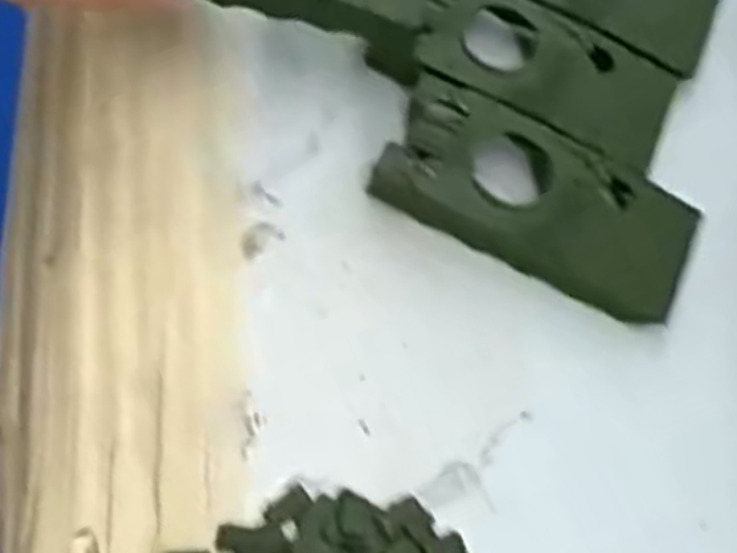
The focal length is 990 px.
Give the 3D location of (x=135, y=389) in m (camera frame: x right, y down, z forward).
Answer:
(-0.071, 0.034, 0.296)

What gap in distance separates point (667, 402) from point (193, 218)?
16.3cm

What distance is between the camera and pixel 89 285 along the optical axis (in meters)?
0.306

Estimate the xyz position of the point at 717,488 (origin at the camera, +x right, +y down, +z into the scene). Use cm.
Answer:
(10.6, 6.4, 32.2)

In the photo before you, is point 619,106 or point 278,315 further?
point 619,106

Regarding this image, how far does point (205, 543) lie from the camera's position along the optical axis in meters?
0.286

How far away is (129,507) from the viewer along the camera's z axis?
0.285 meters

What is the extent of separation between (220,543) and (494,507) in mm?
83

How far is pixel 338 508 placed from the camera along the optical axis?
0.293 metres

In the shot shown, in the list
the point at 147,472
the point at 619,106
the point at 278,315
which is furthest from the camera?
the point at 619,106

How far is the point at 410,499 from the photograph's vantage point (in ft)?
0.997

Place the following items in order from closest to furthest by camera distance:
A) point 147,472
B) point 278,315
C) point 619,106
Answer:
1. point 147,472
2. point 278,315
3. point 619,106

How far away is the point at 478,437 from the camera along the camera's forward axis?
315 millimetres

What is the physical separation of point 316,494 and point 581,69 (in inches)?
6.85

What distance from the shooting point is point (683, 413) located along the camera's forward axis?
1.082 ft

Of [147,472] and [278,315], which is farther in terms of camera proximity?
[278,315]

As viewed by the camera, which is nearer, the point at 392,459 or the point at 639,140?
the point at 392,459

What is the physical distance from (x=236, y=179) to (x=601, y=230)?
0.121 metres

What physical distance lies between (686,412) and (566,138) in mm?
97

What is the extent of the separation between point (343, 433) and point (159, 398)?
57 millimetres

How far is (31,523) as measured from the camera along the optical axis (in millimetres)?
284

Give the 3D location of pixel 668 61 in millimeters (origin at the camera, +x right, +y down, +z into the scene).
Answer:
(108, -79, 368)

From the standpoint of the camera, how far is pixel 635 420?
1.065ft
